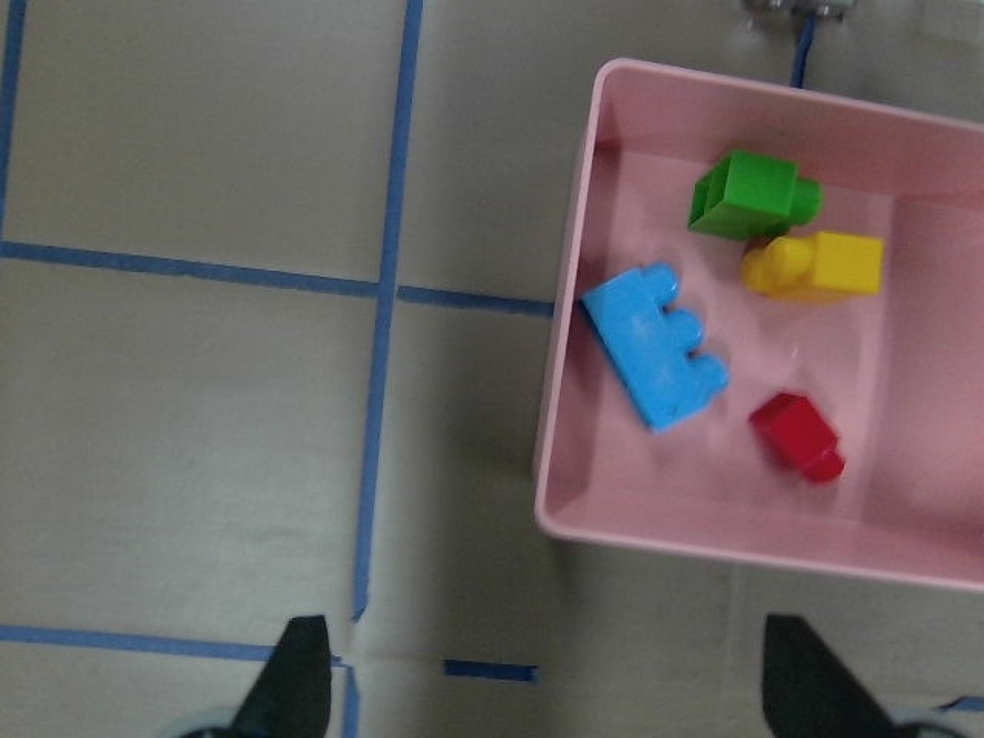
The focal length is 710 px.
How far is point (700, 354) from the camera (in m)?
0.43
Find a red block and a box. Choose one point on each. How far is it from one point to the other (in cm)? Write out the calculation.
Red block: pixel (787, 422), depth ≈ 42.4 cm
Box: pixel (889, 362), depth ≈ 46.3 cm
Gap in the image plane ≈ 9.0 cm
Depth gap = 46.3 − 42.4 = 3.9 cm
Straight-line distance = √(gap in the image plane² + depth gap²) = √(9.0² + 3.9²) = 9.8 cm
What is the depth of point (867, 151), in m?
0.41
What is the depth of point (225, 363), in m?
0.44
